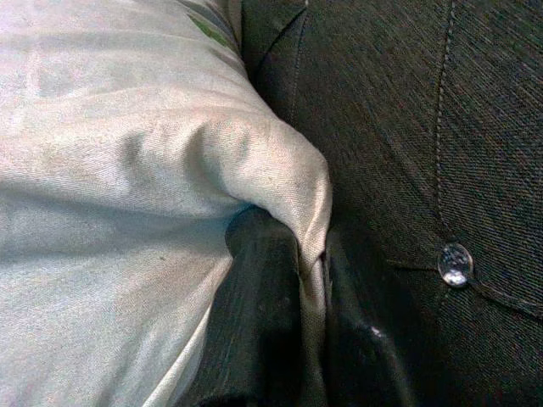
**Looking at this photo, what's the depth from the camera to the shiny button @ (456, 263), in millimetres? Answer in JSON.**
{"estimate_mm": 128}

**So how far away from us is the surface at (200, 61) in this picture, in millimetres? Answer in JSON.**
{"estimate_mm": 170}

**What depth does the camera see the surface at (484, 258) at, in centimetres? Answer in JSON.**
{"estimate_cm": 11.8}

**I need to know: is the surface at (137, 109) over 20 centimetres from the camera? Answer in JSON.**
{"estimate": false}

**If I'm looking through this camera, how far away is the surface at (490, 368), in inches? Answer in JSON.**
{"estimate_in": 4.7}

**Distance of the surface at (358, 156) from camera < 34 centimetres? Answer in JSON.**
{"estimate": true}

